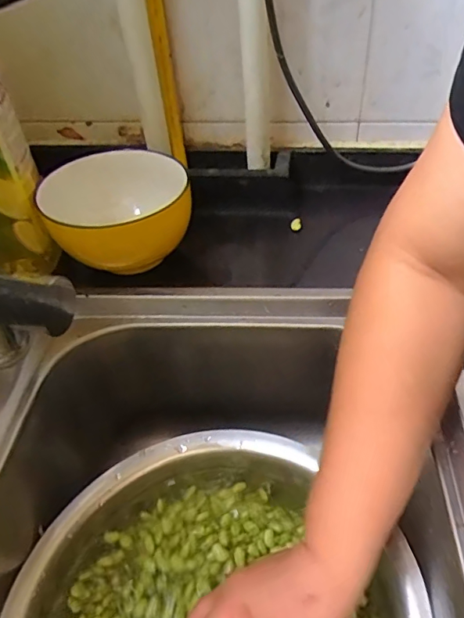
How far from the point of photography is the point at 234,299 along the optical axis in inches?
17.54

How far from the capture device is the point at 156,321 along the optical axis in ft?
1.482

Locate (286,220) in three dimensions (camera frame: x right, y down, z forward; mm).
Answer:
(64, -98, 551)

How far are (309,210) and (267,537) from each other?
357 millimetres

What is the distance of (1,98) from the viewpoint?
419mm

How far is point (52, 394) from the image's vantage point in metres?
0.479

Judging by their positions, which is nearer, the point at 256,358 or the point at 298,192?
the point at 256,358

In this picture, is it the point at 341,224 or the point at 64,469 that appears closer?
the point at 64,469

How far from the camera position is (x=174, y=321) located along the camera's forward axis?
17.73 inches

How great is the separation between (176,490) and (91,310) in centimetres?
18.4

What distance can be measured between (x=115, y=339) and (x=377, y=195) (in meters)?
0.357

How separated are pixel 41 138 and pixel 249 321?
0.357m

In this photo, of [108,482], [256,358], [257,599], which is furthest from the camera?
[256,358]

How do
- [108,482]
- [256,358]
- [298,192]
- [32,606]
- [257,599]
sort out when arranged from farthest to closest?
[298,192] → [256,358] → [108,482] → [32,606] → [257,599]

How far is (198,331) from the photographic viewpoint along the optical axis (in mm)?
451

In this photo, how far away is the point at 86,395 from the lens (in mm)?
487

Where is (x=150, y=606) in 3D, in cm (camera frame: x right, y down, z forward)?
(-6.4, 23.6, 36.5)

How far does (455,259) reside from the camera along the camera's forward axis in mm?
275

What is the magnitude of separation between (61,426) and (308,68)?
0.447m

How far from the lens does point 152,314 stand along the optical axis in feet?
1.488

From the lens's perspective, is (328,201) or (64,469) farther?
(328,201)

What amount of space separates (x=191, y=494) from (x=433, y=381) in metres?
0.257

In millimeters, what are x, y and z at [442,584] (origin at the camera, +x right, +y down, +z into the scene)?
(140, 184, 291)
